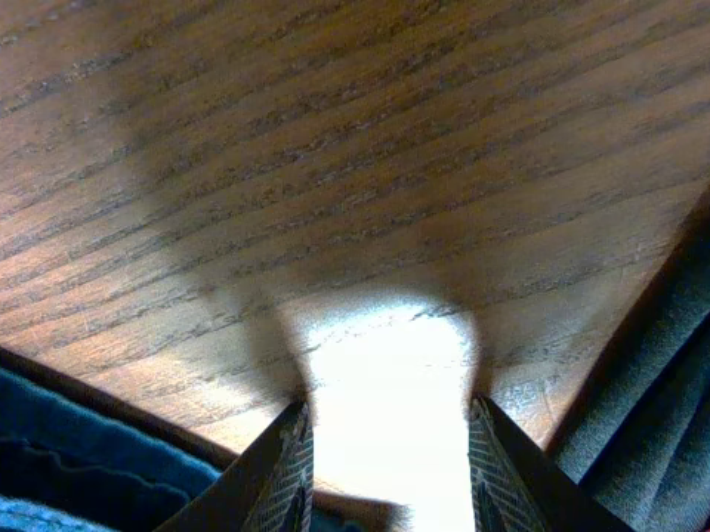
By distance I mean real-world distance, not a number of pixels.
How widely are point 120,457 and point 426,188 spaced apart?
3.21 inches

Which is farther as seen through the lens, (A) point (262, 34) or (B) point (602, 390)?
(B) point (602, 390)

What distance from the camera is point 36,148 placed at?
0.232ft

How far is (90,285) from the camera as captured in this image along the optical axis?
83mm

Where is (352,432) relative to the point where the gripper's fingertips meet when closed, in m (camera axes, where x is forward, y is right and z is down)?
(0.006, -0.007, 0.000)

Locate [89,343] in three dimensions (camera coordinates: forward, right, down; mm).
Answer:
(90, -48, 14)

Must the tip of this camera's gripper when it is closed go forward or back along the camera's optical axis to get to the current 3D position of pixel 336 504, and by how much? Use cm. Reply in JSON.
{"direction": "forward", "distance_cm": 2.0}

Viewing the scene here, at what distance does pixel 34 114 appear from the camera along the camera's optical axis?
0.223 ft

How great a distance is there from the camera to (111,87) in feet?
0.215

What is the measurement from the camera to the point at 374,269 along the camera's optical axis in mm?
79

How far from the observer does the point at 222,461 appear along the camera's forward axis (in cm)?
10.5

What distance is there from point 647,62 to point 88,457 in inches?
4.68

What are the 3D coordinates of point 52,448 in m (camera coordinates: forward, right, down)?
(0.098, -0.059, 0.036)

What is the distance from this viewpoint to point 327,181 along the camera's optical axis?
0.071 meters

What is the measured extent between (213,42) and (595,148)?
0.177 feet

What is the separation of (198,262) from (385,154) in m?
0.035

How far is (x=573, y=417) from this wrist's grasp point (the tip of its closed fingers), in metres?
0.038

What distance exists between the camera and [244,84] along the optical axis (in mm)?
65

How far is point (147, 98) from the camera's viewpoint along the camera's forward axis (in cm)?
6.6

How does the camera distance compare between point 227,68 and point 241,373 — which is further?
point 241,373

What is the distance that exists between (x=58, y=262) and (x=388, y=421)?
0.066 m

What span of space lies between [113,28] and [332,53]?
0.027 m

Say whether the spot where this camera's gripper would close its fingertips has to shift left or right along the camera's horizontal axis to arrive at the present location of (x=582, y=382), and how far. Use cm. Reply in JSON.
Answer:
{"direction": "right", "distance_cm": 3.8}

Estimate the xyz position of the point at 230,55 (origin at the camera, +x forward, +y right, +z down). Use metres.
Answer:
(0.063, -0.016, -0.027)
